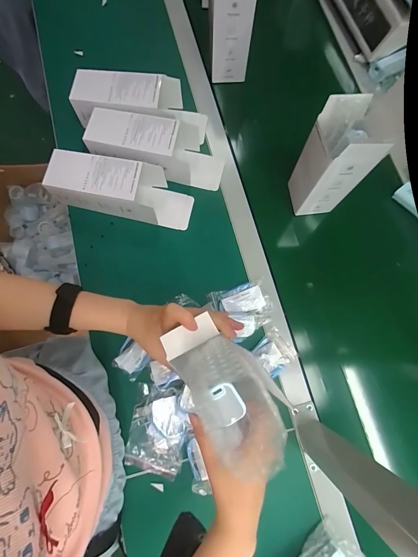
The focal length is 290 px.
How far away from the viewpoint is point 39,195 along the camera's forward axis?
1.161 m

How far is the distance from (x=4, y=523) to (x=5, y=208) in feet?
4.187

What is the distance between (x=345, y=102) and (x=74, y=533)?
57.5 cm

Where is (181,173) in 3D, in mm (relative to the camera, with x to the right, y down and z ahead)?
(-53, -197, 540)

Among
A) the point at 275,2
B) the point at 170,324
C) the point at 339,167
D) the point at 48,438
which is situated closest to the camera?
the point at 48,438

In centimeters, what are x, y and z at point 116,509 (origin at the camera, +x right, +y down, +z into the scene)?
(-12.2, 30.5, 37.8)

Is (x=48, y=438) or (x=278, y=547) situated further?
(x=278, y=547)

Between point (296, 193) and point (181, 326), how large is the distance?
0.354 meters

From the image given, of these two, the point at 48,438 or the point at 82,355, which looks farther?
the point at 82,355

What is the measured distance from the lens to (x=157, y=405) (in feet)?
1.464

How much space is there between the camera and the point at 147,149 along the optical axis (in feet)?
1.644

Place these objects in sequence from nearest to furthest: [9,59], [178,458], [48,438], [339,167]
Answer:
[48,438] < [339,167] < [178,458] < [9,59]

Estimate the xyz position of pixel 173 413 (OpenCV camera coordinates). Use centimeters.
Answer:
(-5.5, 20.9, 44.4)

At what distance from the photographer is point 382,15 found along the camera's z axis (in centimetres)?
56.7

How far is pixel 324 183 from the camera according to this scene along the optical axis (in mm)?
449

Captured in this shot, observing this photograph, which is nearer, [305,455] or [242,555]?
[242,555]

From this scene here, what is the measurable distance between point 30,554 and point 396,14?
34.91 inches

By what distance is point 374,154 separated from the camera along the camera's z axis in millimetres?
385

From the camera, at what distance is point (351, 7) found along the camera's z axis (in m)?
0.625

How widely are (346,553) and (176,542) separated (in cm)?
25.7

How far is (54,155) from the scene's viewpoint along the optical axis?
496mm

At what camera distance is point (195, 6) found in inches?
32.70

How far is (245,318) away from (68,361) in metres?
0.278
